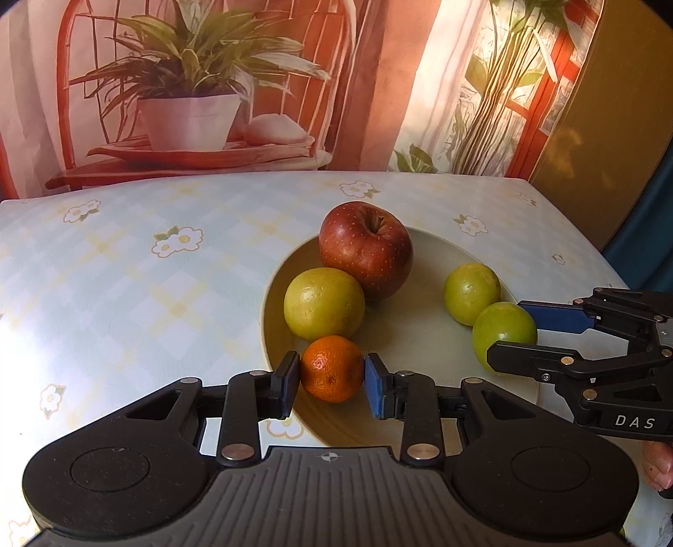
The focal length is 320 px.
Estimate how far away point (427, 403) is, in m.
0.08
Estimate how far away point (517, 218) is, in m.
0.38
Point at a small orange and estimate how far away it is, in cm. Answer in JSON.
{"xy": [332, 363], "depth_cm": 14.2}
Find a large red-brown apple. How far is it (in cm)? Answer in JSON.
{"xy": [361, 240], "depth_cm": 18.9}
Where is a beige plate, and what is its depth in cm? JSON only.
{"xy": [410, 329], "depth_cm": 21.6}
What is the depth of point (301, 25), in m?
0.29
